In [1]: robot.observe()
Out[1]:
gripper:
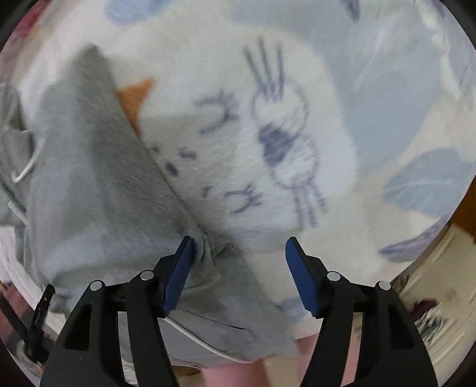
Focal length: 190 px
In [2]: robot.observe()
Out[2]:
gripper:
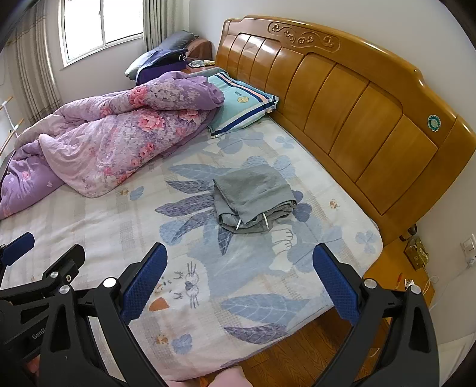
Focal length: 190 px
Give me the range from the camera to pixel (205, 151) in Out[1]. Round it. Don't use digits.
Five inches
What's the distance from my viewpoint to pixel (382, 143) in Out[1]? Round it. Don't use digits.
Five inches
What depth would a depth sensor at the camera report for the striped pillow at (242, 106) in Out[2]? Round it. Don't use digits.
Thirty-five inches
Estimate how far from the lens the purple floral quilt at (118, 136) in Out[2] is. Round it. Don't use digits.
Twenty-six inches
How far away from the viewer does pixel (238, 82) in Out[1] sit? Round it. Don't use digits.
Five inches
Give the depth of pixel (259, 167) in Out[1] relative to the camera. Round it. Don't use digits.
Six inches
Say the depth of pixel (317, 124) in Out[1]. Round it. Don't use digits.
Five inches
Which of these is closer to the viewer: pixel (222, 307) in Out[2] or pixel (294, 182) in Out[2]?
Pixel (222, 307) in Out[2]
